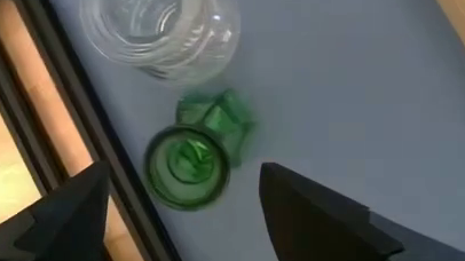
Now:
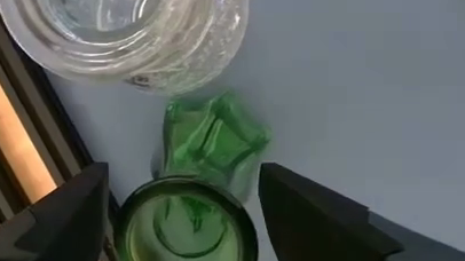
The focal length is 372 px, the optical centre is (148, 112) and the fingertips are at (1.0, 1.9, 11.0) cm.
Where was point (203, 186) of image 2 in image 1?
[203, 134]
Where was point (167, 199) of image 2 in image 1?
[175, 144]
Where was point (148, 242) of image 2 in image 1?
[162, 172]
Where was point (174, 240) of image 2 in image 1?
[179, 172]
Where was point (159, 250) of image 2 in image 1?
[169, 177]
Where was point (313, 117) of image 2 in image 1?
[292, 110]
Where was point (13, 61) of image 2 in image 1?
[63, 62]
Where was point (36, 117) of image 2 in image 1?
[78, 104]
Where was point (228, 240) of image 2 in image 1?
[214, 173]
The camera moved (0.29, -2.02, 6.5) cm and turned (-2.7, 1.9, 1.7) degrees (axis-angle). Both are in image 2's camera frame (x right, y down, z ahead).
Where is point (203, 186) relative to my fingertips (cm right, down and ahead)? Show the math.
Match in image 1: (203, 134)
Lens distortion: small
Without the rotation = (203, 134) rotated by (2.7, -1.9, -1.7) degrees = (191, 115)
Disparity in y = 115 - 186 = -71 px
Pixels from centre = 115 - 112 = 3 px
Depth = (focal length × move down - pixels from centre × move ahead) / disparity = (372 × (-2.02) - 3 × 6.5) / (-71) = (-751.44 - 19.5) / (-71) = -770.94 / (-71) = 10.9 cm
Right of the camera = (x - centre x) × depth / focal length = (203 - 148) × 10.9 / 372 = 1.6 cm
Down from the camera = (y - centre y) × depth / focal length = (186 - 112) × 10.9 / 372 = 2.2 cm
Offset = (right, down, depth) - fingertips = (1.6, 2.2, 10.9) - (1.0, 1.9, 11.0) = (0.6, 0.3, -0.1) cm
Would closing now pinch that exact spot? yes
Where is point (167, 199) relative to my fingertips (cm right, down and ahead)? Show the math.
Match in image 1: (175, 144)
Lens distortion: small
Without the rotation = (175, 144) rotated by (2.7, -1.9, -1.7) degrees = (163, 126)
Disparity in y = 126 - 199 = -73 px
Pixels from centre = 126 - 112 = 14 px
Depth = (focal length × move down - pixels from centre × move ahead) / disparity = (372 × (-2.02) - 14 × 6.5) / (-73) = (-751.44 - 91) / (-73) = -842.44 / (-73) = 11.5 cm
Right of the camera = (x - centre x) × depth / focal length = (167 - 148) × 11.5 / 372 = 0.6 cm
Down from the camera = (y - centre y) × depth / focal length = (199 - 112) × 11.5 / 372 = 2.7 cm
Offset = (right, down, depth) - fingertips = (0.6, 2.7, 11.5) - (1.0, 1.9, 11.0) = (-0.4, 0.8, 0.5) cm
Would closing now pinch that exact spot? yes
